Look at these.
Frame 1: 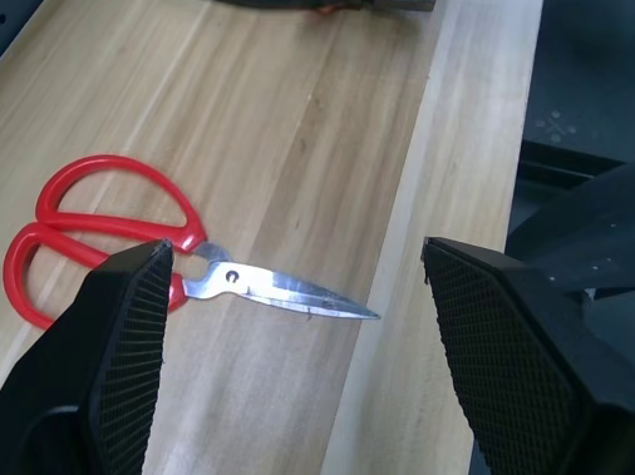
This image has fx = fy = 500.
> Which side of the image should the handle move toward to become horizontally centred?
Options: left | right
right
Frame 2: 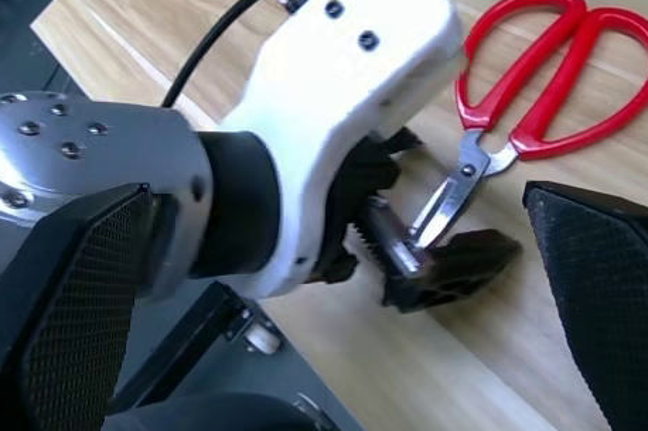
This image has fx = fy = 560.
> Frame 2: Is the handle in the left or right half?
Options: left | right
right
